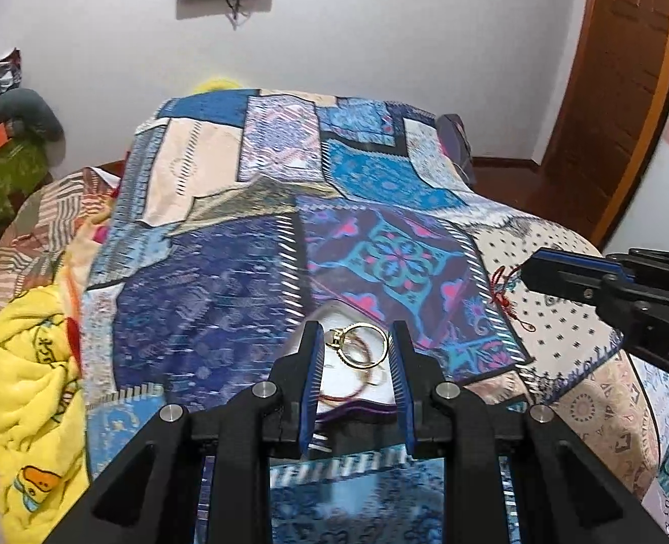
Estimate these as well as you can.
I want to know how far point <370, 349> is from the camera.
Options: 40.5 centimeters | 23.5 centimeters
23.5 centimeters
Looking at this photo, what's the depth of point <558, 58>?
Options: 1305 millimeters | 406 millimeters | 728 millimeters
1305 millimeters
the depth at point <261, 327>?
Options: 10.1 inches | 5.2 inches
10.1 inches
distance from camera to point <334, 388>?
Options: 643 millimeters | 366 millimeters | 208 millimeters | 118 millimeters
208 millimeters
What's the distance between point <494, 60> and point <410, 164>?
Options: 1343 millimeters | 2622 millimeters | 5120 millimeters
1343 millimeters
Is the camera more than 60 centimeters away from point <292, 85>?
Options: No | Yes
Yes
